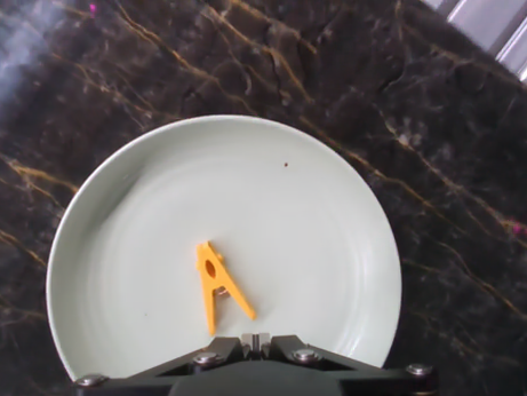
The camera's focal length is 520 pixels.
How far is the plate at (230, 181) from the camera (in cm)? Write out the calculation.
Physical span ≈ 18.8 cm
Opposite edges: (51, 251), (392, 236)
Apparent span = √((392 − 51)² + (251 − 236)²) = 341 px
Distance from the camera = focal length × physical span ÷ apparent span = 520 × 18.8 ÷ 341 = 28.7 cm
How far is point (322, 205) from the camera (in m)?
0.310
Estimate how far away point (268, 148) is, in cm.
29.8
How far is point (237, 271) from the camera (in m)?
0.315
